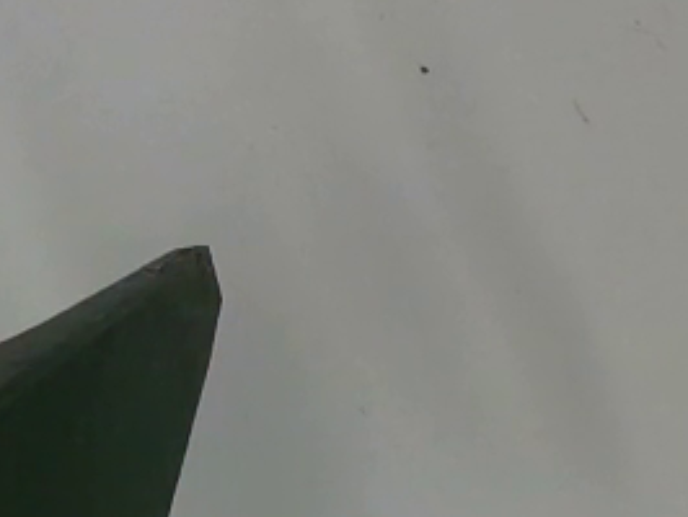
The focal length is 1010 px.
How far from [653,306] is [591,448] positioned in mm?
52

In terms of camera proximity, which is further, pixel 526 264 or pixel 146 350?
pixel 526 264

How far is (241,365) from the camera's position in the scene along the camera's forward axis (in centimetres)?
35.6

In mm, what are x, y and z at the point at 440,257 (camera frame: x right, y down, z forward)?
(34, -1, 353)

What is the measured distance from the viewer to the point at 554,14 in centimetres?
36.2

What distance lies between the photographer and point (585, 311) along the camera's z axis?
34.4 centimetres

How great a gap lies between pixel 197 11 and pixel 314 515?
0.182m

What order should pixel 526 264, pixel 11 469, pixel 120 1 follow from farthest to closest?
pixel 120 1 > pixel 526 264 > pixel 11 469

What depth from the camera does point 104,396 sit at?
12.0 cm

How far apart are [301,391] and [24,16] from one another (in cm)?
17.1

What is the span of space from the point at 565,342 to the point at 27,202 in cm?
19.2

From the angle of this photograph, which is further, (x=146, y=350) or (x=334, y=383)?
(x=334, y=383)

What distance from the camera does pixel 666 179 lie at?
0.348 m

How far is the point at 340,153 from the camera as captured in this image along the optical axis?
0.363 meters

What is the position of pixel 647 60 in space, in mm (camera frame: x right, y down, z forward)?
(111, -72, 355)

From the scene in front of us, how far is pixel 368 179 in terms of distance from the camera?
0.361 metres

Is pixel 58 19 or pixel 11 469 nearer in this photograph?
pixel 11 469

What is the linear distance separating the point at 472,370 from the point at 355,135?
0.092 metres

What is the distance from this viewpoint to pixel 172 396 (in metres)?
0.141

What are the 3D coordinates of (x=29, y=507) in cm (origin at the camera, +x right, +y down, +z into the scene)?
(-2.9, 2.3, 10.5)

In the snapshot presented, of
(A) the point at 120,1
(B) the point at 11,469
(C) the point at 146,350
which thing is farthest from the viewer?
(A) the point at 120,1

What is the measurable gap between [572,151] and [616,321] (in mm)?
62

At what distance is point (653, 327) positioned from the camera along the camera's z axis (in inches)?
13.42
